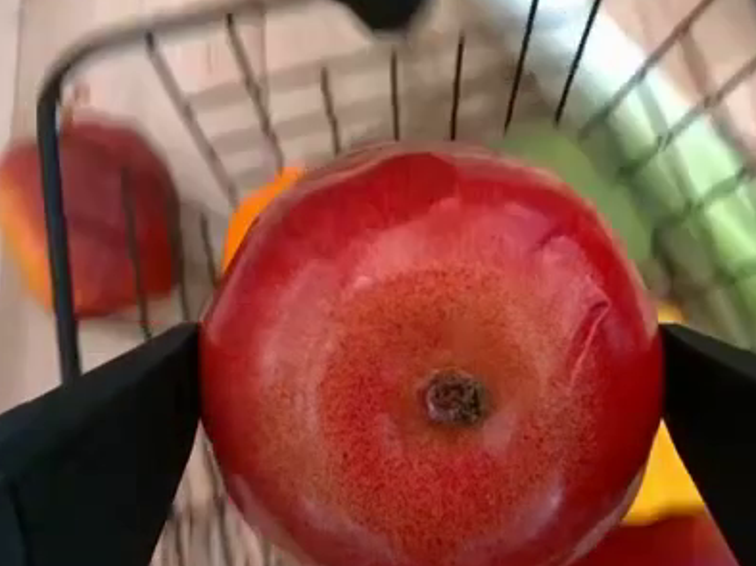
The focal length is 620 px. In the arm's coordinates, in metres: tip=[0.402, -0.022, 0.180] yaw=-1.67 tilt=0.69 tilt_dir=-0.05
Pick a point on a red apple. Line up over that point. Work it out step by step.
Red apple: at (430, 378)
Going straight down, the gripper lands at: (437, 345)
Error right in the image ≈ -0.003 m
Error up in the image ≈ -0.009 m
Image right, in the arm's axes = (cos(yaw), sin(yaw)) = (cos(-1.67), sin(-1.67)) = (-0.099, -0.995)
Image up, in the arm's axes = (-sin(yaw), cos(yaw)) = (0.995, -0.099)
Move = error right × image right + error up × image up = -0.003 × (-0.099, -0.995) + (-0.009) × (0.995, -0.099) = (-0.009, 0.004) m
New position = tip + move = (0.402, -0.022) + (-0.009, 0.004) = (0.393, -0.018) m
Length of the move = √((-0.009)² + 0.004²) = 0.010 m
Lined up already (within 0.02 m)? 0.010 < 0.02, so yes
